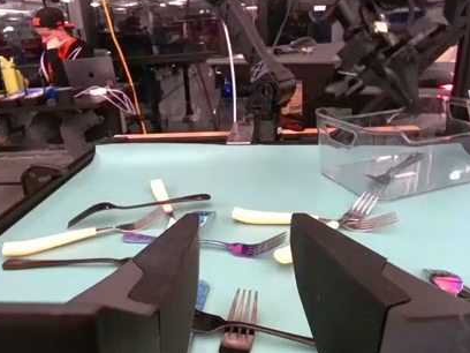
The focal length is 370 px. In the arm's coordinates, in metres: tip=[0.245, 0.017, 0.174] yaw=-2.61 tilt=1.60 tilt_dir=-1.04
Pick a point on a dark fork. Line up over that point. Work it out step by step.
Dark fork: pixel (202, 197)
Spot straight below the gripper: below the image
Error right in the image ≈ -0.032 m
Error up in the image ≈ 0.402 m
Image right, in the arm's axes = (cos(yaw), sin(yaw)) = (cos(-2.61), sin(-2.61)) = (-0.862, -0.507)
Image up, in the arm's axes = (-sin(yaw), cos(yaw)) = (0.507, -0.862)
Move = error right * image right + error up * image up = -0.032 * (-0.862, -0.507) + 0.402 * (0.507, -0.862) = (0.231, -0.330) m
New position = tip + move = (0.245, 0.017) + (0.231, -0.330) = (0.476, -0.313) m
Distance to move = sqrt(0.231^2 + (-0.330)^2) = 0.403 m
Lined up before moving (within 0.02 m)? 0.403 >= 0.02, so no
